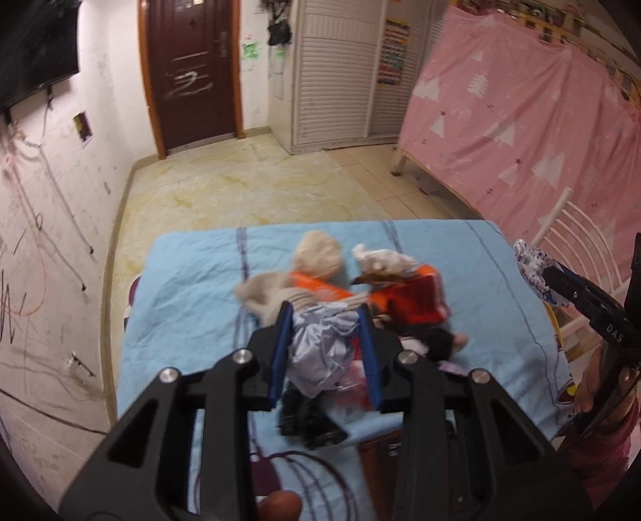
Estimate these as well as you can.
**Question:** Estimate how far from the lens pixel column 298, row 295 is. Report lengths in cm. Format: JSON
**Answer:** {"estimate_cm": 19.7}

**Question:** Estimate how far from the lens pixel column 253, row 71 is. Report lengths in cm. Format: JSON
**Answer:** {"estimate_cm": 175.8}

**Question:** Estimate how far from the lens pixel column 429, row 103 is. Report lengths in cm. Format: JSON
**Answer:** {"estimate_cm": 135.1}

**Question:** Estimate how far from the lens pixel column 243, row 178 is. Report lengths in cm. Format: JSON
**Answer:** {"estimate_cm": 172.4}

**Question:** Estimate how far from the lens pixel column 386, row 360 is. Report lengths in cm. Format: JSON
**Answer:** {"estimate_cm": 7.8}

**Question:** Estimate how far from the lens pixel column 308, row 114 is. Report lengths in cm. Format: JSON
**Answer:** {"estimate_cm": 177.7}

